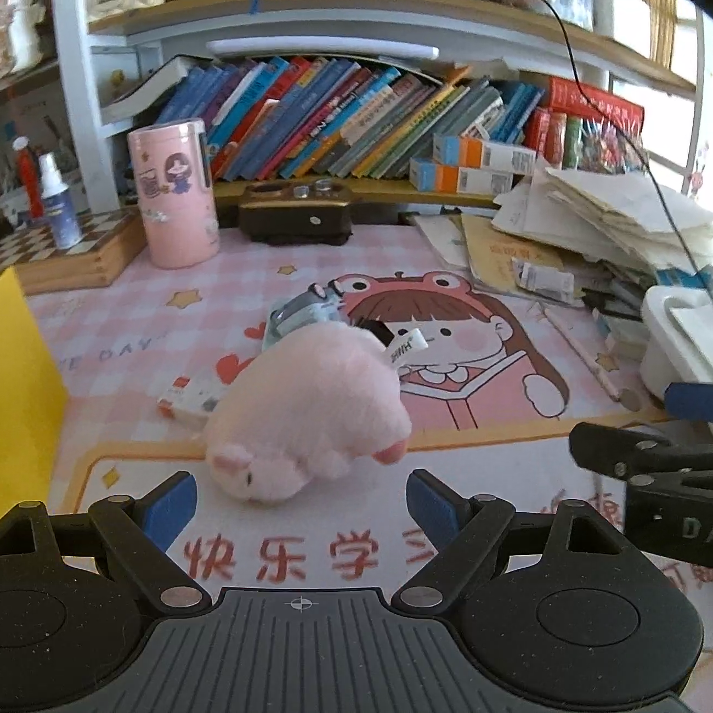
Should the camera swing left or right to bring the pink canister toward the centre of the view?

left

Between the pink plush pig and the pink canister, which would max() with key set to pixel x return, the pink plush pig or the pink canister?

the pink plush pig

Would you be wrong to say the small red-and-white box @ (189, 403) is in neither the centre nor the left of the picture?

yes

